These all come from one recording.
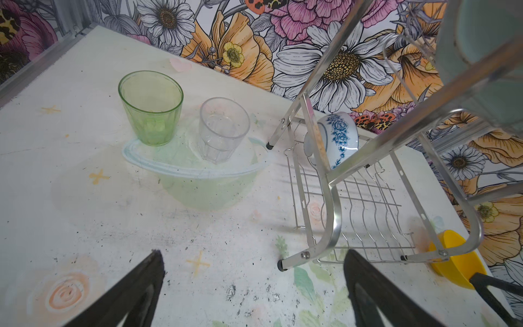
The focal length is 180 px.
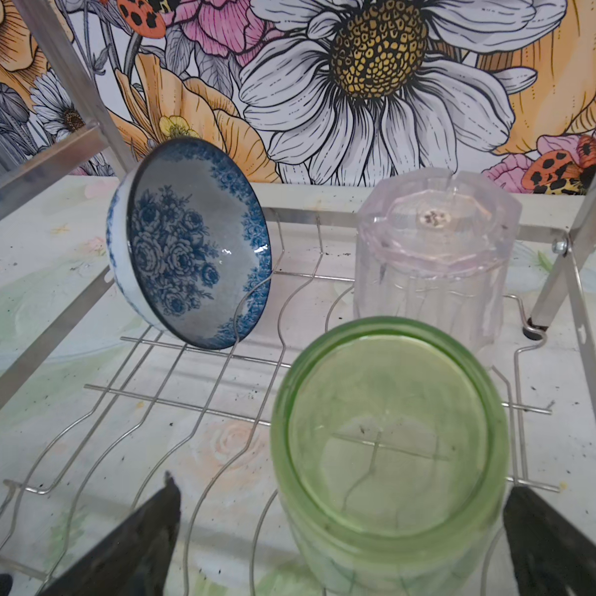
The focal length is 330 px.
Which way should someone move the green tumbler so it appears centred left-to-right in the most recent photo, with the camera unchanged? Left
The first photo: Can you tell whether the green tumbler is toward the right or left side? Left
